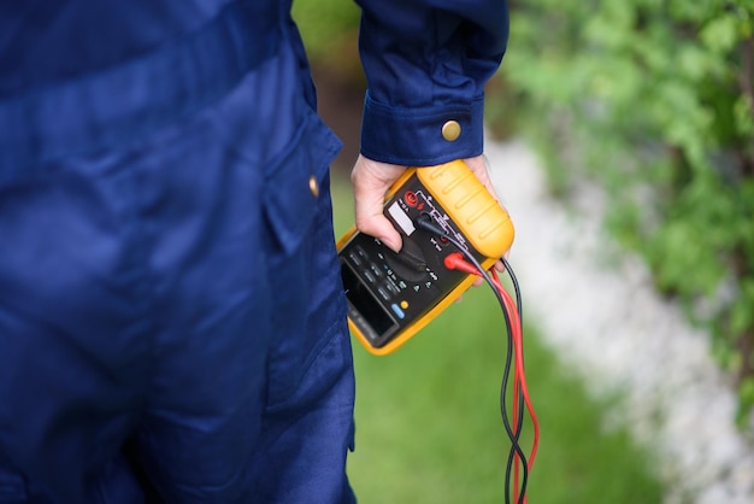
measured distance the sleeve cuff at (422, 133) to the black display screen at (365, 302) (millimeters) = 190
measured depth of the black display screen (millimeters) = 1235
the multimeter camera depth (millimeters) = 1179
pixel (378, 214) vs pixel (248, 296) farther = pixel (378, 214)
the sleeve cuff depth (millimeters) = 1114
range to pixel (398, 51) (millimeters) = 1087
